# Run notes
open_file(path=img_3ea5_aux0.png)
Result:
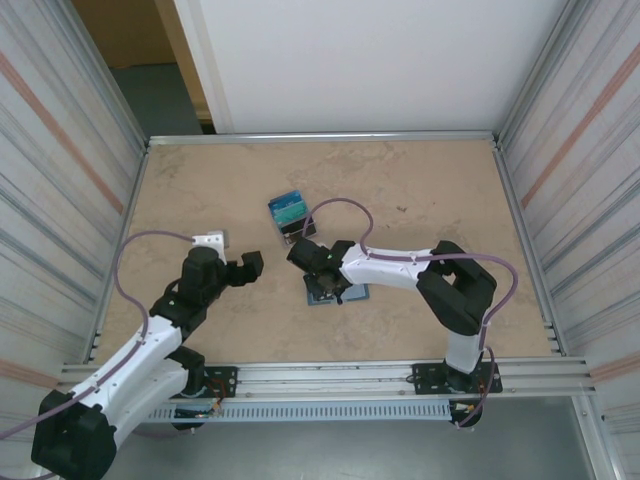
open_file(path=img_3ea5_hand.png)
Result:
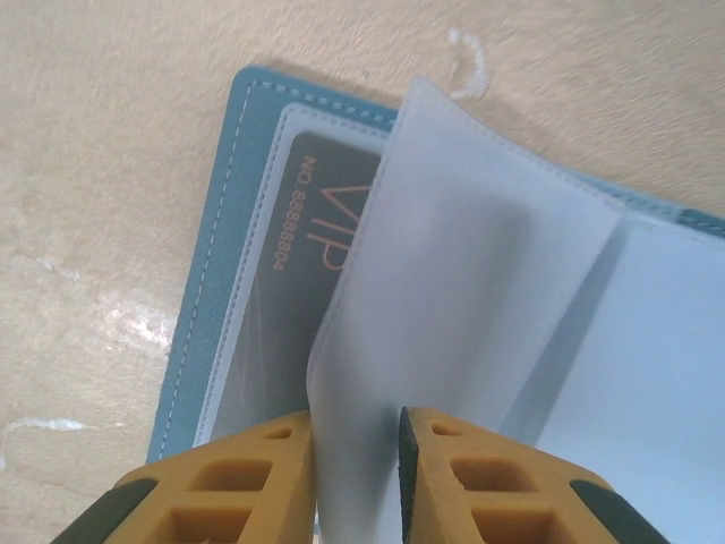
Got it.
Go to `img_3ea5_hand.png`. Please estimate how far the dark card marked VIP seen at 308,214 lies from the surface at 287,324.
Approximately 25 millimeters.

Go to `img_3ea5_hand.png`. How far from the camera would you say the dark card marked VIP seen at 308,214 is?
Roughly 96 millimeters from the viewpoint.

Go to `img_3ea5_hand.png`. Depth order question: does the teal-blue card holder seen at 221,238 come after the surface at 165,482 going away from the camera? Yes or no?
yes

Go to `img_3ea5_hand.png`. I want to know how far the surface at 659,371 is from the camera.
I'd say 101 millimeters.

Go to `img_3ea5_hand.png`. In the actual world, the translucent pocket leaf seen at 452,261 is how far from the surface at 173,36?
Somewhere around 78 millimeters.

